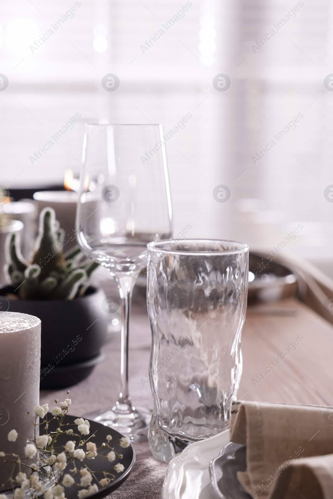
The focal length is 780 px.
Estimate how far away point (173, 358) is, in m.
0.520
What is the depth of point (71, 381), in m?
0.624
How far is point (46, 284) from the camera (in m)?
0.614
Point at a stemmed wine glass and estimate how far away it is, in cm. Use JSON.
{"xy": [124, 229], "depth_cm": 59.7}
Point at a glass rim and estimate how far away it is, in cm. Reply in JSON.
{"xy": [193, 252], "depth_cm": 50.6}
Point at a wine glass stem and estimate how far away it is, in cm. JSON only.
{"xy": [125, 316], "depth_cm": 58.5}
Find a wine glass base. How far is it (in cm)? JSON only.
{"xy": [124, 420], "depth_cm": 57.1}
